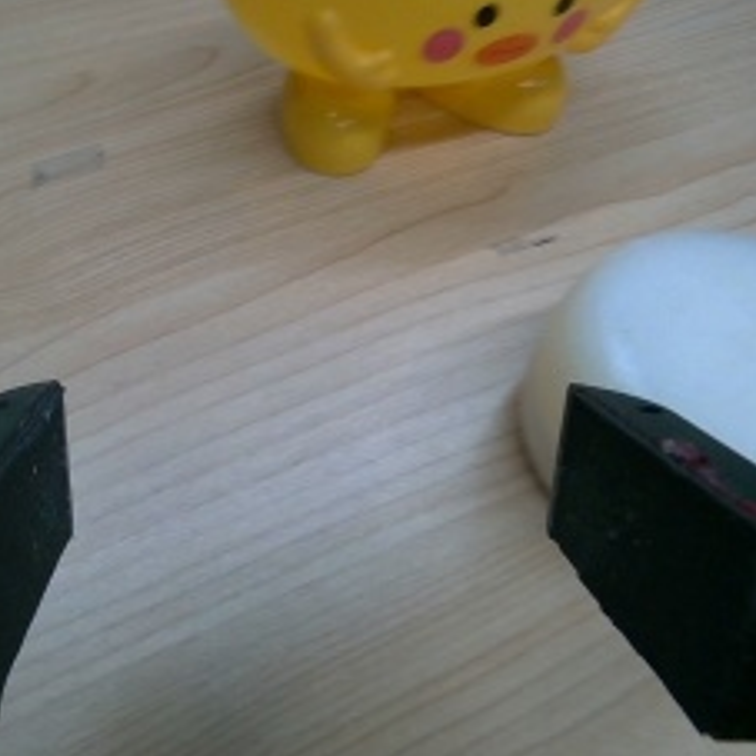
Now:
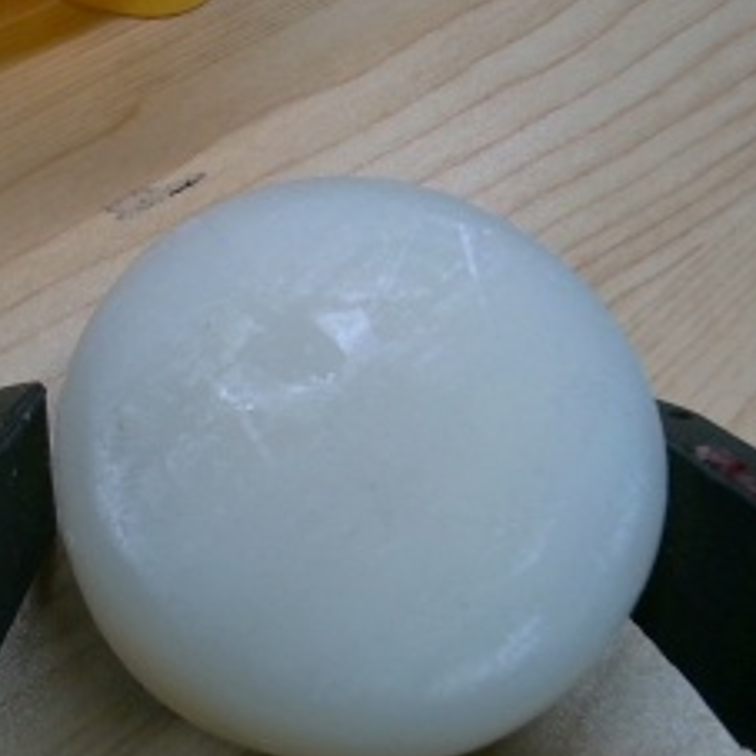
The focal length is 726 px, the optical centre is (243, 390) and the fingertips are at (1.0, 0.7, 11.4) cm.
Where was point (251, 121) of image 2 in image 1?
[587, 209]
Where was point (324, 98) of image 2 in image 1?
[636, 204]
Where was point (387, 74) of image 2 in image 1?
[679, 197]
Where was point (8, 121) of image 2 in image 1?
[417, 181]
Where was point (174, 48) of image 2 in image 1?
[529, 155]
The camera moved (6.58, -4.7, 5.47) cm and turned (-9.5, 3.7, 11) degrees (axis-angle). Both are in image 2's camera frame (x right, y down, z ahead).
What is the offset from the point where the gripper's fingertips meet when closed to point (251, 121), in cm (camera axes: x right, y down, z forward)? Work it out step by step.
Match in image 1: (587, 209)
Lens distortion: small
With the camera's turn undone = (587, 209) rotated by (9.5, -3.7, -11) degrees = (498, 20)
Disparity in x = 498 − 251 = 247 px
Pixels from centre = 498 − 243 = 255 px
Depth = (focal length × move right − pixels from centre × move ahead) / disparity = (726 × 6.58 − 255 × 5.47) / 247 = (4777.08 − 1394.85) / 247 = 3382.23 / 247 = 13.7 cm
Right of the camera = (x − centre x) × depth / focal length = (251 − 243) × 13.7 / 726 = 0.2 cm
Down from the camera = (y − centre y) × depth / focal length = (121 − 390) × 13.7 / 726 = -5.1 cm
Offset = (right, down, depth) − fingertips = (0.2, -5.1, 13.7) − (1.0, 0.7, 11.4) = (-0.8, -5.8, 2.3) cm
Between the fingers? no
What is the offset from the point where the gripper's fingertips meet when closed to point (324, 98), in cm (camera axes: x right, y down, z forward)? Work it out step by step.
Match in image 1: (636, 204)
Lens distortion: small
With the camera's turn undone = (636, 204) rotated by (9.5, -3.7, -11) degrees = (546, 6)
Disparity in x = 546 − 324 = 222 px
Pixels from centre = 546 − 243 = 303 px
Depth = (focal length × move right − pixels from centre × move ahead) / disparity = (726 × 6.58 − 303 × 5.47) / 222 = (4777.08 − 1657.41) / 222 = 3119.67 / 222 = 14.1 cm
Right of the camera = (x − centre x) × depth / focal length = (324 − 243) × 14.1 / 726 = 1.6 cm
Down from the camera = (y − centre y) × depth / focal length = (98 − 390) × 14.1 / 726 = -5.7 cm
Offset = (right, down, depth) − fingertips = (1.6, -5.7, 14.1) − (1.0, 0.7, 11.4) = (0.6, -6.4, 2.7) cm
Between the fingers? no
